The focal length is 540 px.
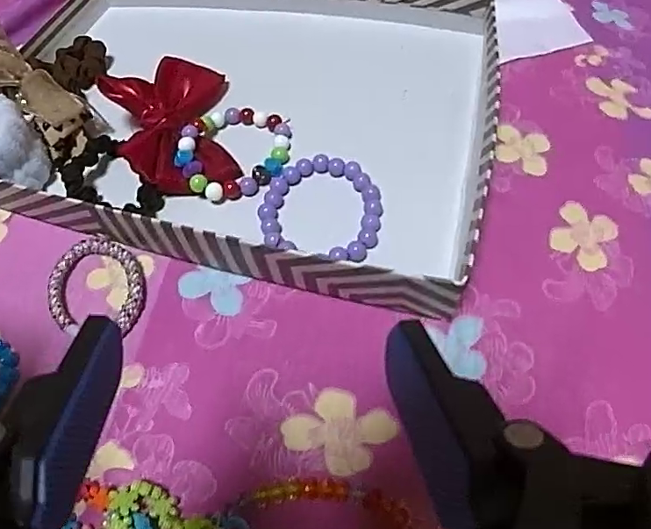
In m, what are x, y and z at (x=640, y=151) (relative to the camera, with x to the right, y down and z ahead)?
(0.200, -0.062, 0.291)

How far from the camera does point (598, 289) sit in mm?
247

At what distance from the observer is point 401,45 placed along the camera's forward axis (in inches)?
13.72

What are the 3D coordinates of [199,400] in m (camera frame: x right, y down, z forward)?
(-0.055, 0.062, 0.232)

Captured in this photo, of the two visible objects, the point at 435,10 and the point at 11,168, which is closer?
the point at 11,168

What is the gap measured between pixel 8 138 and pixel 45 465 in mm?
261

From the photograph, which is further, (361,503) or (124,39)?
(124,39)

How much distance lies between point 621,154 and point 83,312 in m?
0.32

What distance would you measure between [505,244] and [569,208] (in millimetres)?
47

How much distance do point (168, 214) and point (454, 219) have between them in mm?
153

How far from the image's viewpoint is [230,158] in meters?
0.29

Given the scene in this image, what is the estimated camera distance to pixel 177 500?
0.675 ft

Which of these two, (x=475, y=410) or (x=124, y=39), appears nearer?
(x=475, y=410)

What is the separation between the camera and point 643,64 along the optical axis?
13.15 inches

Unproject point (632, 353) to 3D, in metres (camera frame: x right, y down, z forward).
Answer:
(0.149, 0.047, 0.228)

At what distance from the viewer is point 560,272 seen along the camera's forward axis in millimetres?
254

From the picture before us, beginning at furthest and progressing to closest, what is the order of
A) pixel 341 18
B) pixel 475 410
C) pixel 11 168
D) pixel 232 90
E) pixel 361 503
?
pixel 341 18 → pixel 232 90 → pixel 11 168 → pixel 361 503 → pixel 475 410

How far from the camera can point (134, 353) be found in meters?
0.24

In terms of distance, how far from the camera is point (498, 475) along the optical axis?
79mm

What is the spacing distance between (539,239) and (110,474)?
0.23 meters

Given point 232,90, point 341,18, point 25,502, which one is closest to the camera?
point 25,502

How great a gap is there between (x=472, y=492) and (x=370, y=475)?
144 mm

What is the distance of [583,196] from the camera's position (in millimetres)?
277
